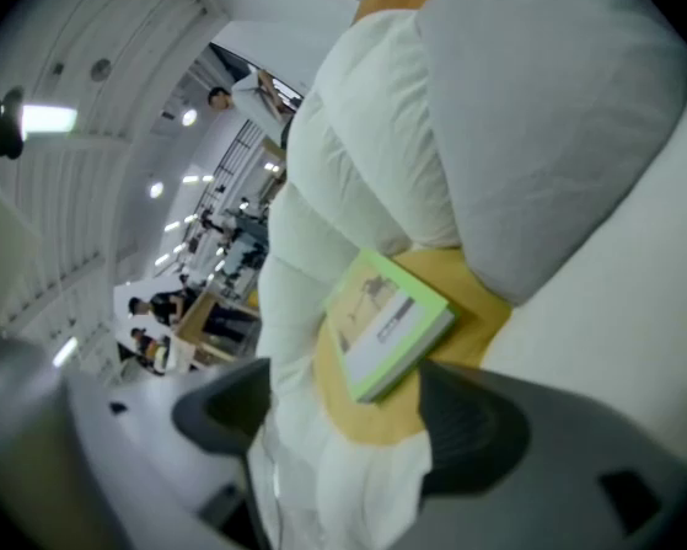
Q: farther from camera: the point at 322,183 than the point at 371,278?
A: yes
Q: how far between the point at 401,228 and the point at 350,261
Roughly is fine. Tell me briefly.
A: Straight line: 14 cm.
Q: Give the pixel coordinates of the book. Answer skip if you can't see it.
A: 388,320
